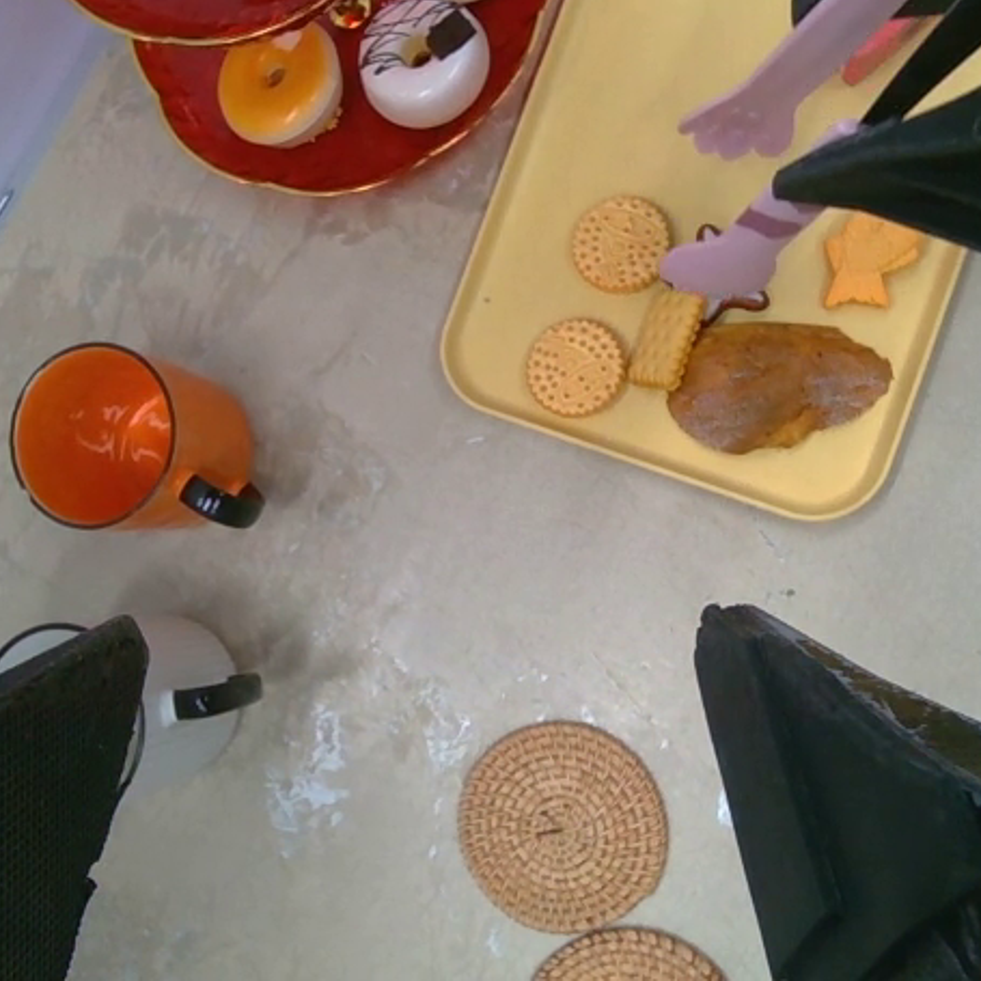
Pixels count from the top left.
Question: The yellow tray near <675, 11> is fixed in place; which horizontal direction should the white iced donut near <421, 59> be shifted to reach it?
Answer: right

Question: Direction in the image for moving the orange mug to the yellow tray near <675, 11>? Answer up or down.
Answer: up

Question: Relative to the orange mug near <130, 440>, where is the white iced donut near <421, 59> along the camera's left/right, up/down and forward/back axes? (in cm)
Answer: right by 15.2 centimeters; up by 19.4 centimeters; back by 0.9 centimeters

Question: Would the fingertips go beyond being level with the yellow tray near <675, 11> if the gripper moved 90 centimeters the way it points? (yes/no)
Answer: yes

